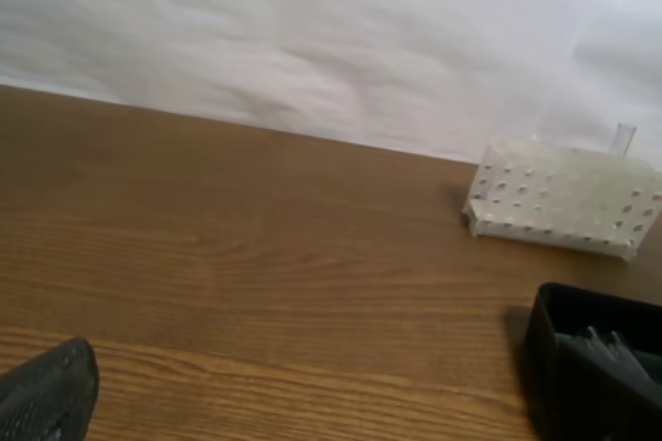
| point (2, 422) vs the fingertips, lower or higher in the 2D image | Lower. |
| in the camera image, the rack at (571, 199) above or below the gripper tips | Above. |
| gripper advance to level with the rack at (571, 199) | 35.8 cm. |
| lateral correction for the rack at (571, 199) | Right. |
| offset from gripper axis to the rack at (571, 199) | Right: 22.9 cm; down: 13.5 cm. |
